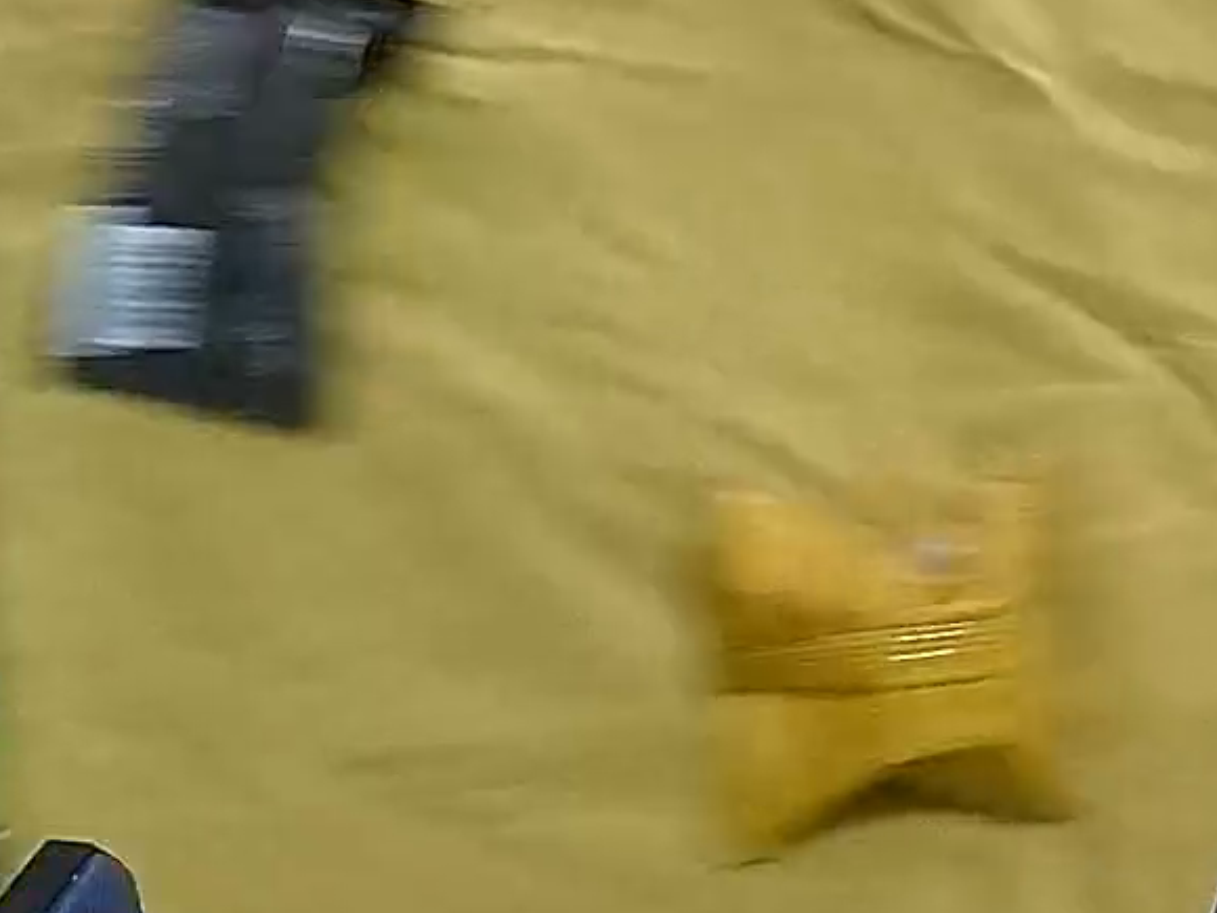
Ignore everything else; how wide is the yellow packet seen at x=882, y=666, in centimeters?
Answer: about 8.3 cm
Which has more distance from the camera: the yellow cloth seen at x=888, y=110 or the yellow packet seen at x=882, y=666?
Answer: the yellow cloth
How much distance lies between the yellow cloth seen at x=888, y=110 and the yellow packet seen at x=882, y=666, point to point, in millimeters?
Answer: about 145 mm
